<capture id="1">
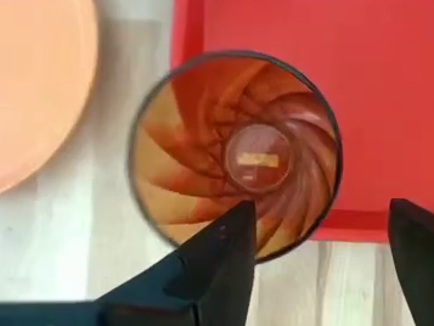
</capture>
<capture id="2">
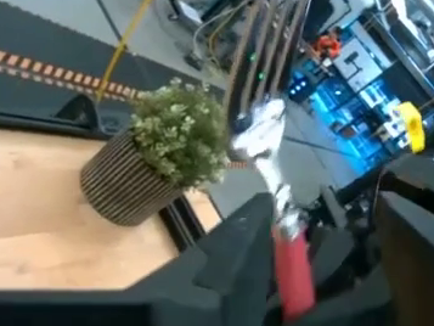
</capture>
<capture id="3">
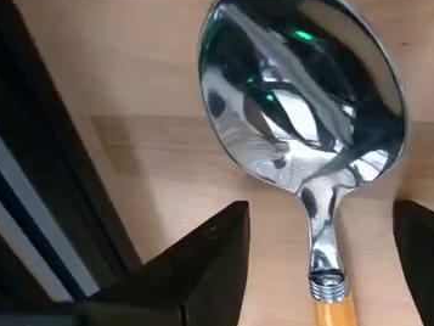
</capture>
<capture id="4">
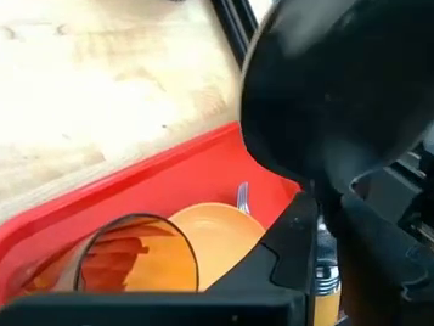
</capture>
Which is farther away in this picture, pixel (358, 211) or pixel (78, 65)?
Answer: Pixel (78, 65)
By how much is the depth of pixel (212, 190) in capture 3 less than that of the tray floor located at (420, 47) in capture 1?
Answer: 156 mm
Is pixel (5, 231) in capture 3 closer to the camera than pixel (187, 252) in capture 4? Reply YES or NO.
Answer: YES
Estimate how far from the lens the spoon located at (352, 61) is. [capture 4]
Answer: 94 mm
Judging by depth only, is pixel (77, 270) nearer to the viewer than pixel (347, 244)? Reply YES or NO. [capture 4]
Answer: NO
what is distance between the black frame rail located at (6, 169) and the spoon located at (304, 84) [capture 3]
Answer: 88 mm
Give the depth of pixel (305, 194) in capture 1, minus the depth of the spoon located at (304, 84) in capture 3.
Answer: 74 mm
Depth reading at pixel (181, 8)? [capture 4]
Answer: 576 mm
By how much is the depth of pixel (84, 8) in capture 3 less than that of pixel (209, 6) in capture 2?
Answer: 4233 mm
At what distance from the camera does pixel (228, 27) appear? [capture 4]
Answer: 623 mm
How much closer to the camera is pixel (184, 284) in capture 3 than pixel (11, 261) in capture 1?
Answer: 294 mm
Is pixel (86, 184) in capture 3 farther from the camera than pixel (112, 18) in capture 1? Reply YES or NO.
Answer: NO
